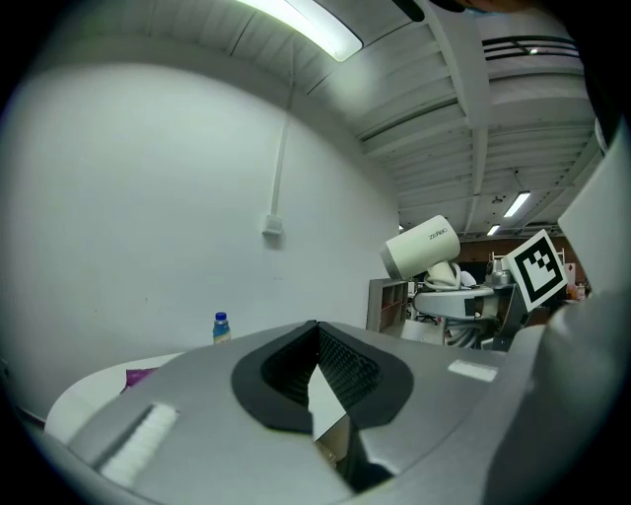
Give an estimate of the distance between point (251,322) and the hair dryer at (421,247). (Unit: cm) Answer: 77.0 cm.
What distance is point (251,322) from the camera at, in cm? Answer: 67.2 cm.
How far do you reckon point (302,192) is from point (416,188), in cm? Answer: 285.6 cm.
